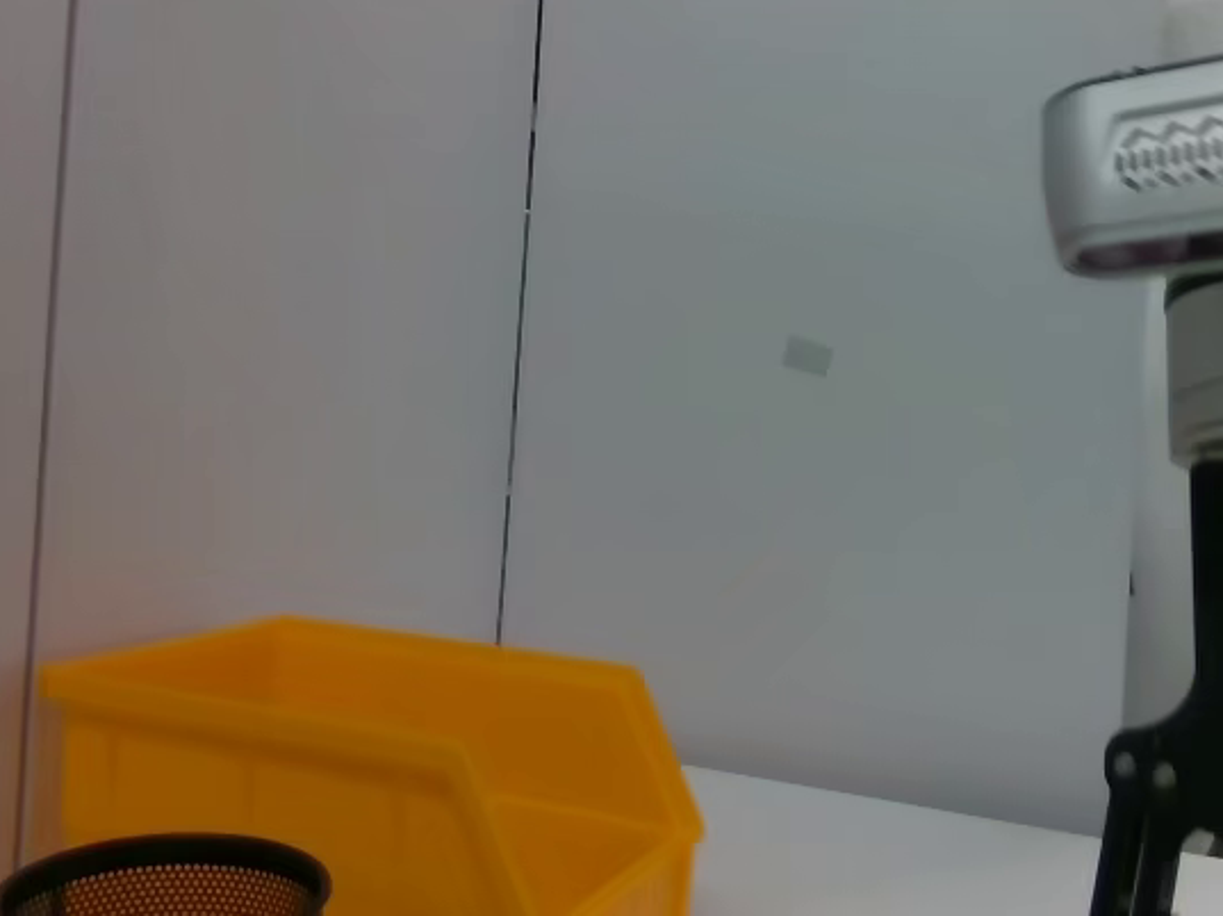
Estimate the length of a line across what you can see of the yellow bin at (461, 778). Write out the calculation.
Actual size ≈ 23.3 cm
Edges: (60, 767), (677, 767)
Apparent size = 677 - 60 = 617 px
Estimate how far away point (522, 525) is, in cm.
92.9
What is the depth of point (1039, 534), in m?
0.842
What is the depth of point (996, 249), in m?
0.853
